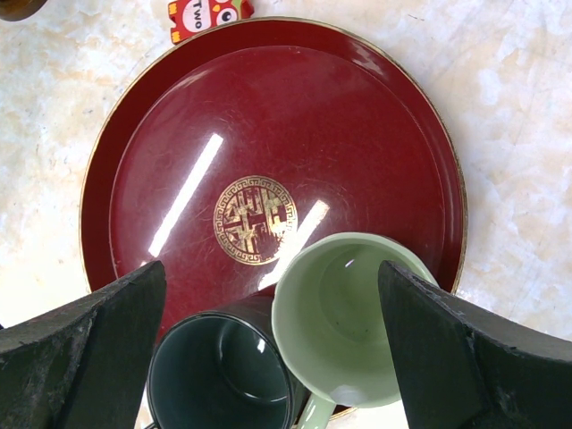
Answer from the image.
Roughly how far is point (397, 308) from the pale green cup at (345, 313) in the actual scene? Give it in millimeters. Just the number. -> 152
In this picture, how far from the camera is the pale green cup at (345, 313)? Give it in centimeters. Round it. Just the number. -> 27
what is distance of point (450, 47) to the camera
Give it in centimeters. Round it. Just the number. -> 28
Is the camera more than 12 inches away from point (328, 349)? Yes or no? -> no
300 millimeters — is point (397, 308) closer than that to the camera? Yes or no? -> yes
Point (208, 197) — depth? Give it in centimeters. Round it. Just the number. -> 32
